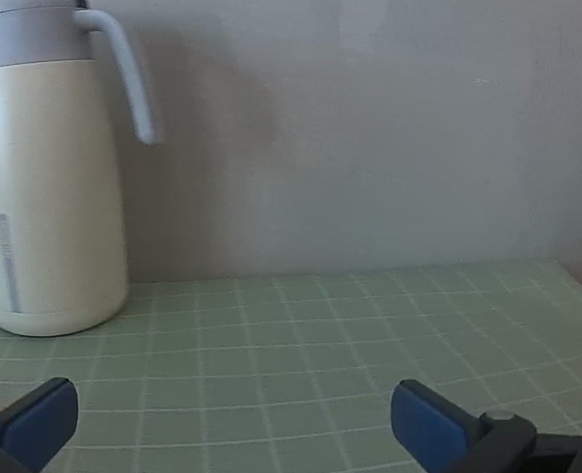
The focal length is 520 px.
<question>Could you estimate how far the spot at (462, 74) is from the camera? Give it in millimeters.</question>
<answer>503 mm.</answer>
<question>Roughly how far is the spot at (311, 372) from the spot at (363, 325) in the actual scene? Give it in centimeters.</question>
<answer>8.2 cm.</answer>
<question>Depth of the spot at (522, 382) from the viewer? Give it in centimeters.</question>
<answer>32.4 cm.</answer>
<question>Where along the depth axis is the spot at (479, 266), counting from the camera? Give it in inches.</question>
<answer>21.3 in.</answer>
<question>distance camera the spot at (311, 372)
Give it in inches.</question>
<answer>13.3 in.</answer>
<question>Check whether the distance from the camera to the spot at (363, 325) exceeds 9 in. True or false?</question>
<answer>True.</answer>
